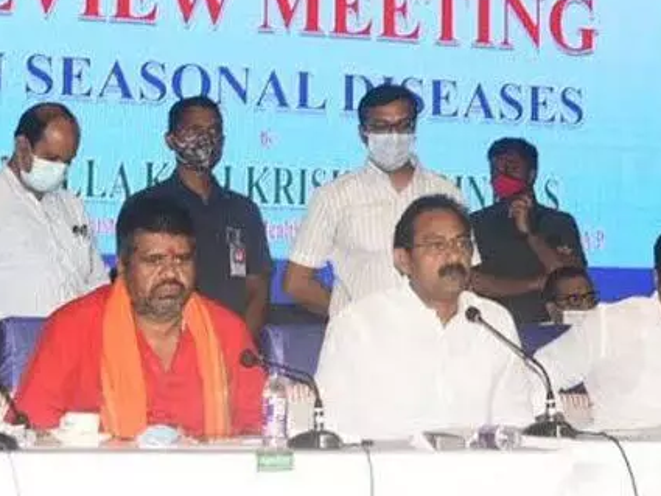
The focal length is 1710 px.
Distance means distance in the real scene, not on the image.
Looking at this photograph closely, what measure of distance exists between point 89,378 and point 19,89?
7.70ft

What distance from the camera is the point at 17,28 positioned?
5.79 meters

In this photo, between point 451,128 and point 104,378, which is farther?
point 451,128

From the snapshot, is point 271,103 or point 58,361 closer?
point 58,361

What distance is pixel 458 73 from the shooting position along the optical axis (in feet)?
20.8

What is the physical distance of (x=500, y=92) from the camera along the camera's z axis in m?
6.40

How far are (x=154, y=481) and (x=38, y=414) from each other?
102cm

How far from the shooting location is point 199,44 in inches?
236

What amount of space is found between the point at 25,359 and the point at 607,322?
1.42 meters

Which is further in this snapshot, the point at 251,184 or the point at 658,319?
the point at 251,184

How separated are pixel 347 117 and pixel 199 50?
1.94 feet

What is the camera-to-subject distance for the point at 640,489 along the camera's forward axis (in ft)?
9.66

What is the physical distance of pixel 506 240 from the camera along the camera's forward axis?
591cm

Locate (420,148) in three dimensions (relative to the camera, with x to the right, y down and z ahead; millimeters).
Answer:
(325, -360, 6239)

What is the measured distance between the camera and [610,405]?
4.21 metres

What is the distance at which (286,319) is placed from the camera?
6.32 metres

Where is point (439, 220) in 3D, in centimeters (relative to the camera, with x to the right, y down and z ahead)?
(24, -6, 380)

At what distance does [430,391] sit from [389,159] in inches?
58.3

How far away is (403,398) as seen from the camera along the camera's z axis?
378cm

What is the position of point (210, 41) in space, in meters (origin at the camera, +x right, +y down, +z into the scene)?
(-0.42, -0.73, 6.02)

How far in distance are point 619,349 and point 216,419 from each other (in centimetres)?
107

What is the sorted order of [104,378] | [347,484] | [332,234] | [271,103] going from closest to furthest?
[347,484], [104,378], [332,234], [271,103]

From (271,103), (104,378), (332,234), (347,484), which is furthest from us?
(271,103)
